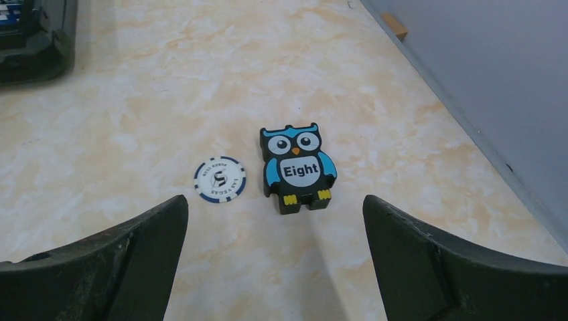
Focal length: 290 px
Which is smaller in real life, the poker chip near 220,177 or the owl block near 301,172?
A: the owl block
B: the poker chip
B: the poker chip
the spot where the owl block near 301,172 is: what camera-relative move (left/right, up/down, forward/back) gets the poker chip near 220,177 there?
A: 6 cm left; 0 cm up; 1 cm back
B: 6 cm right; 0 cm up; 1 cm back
B: 6 cm right; 0 cm up; 1 cm back
